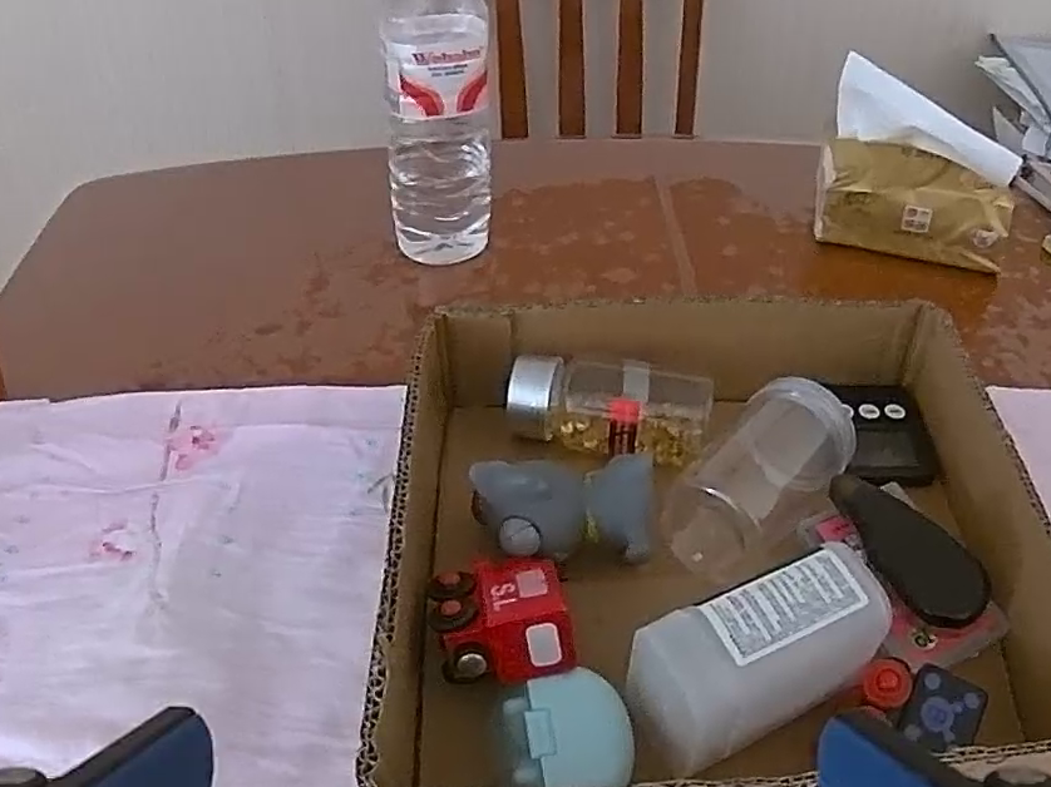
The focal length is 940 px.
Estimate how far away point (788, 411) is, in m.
0.38
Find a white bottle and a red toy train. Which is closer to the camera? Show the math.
White bottle: pixel (433, 30), depth: about 46.7 cm
Red toy train: pixel (502, 613), depth: about 32.2 cm
Depths: 32.2 < 46.7
Answer: red toy train
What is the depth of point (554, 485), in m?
0.36
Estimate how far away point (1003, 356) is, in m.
0.51
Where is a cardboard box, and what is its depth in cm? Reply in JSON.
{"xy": [425, 742], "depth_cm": 33.8}
